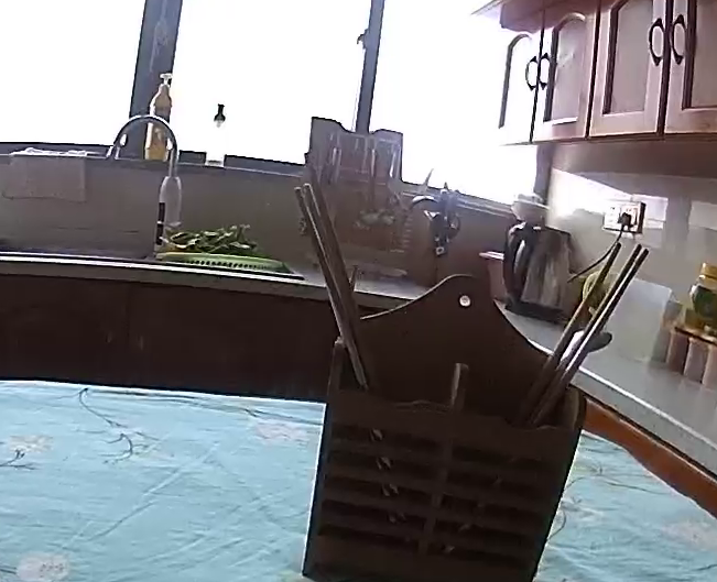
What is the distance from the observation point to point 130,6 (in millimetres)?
1911

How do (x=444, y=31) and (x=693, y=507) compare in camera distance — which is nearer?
(x=693, y=507)

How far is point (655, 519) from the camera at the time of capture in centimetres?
50.4

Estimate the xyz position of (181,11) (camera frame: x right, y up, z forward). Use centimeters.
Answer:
(-47.8, 85.2, 191.0)

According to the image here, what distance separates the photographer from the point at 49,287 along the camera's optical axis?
1273mm

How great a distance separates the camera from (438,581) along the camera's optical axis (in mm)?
345

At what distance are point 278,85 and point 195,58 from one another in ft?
0.82

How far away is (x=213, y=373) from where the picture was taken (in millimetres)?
1321

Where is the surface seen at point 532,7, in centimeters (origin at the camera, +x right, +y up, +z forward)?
(54.5, 89.0, 197.5)

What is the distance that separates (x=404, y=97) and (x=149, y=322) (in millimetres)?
1058

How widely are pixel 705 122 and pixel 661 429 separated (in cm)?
76.4

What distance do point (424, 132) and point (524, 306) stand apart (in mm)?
606

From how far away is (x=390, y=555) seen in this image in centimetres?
34.9

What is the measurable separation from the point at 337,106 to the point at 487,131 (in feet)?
1.42

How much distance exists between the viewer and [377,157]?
6.221ft

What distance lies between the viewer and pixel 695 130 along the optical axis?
1.33 m

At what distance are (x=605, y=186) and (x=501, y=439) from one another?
179.7 cm

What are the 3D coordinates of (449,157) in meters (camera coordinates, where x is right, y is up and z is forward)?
(0.267, 0.391, 1.991)

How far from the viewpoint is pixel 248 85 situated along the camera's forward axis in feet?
6.34
